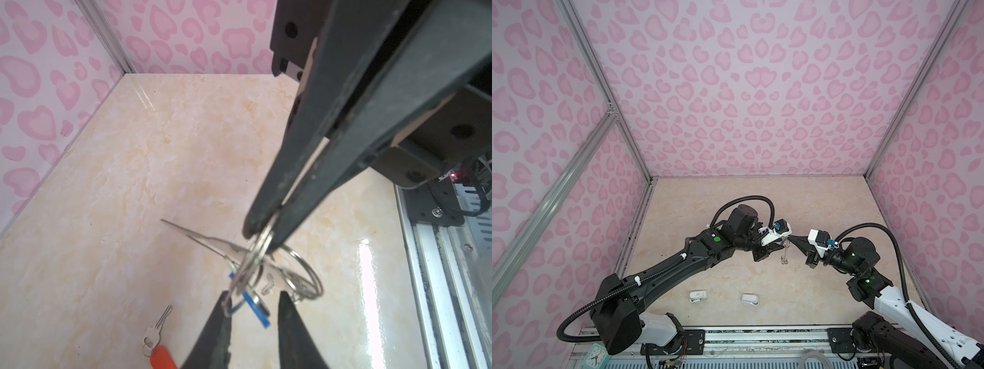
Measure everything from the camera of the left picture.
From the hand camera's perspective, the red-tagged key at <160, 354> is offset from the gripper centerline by 22.2 cm down.
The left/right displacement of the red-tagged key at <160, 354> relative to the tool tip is 11.9 cm to the left.
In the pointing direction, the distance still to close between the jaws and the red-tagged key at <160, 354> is 8.9 cm.
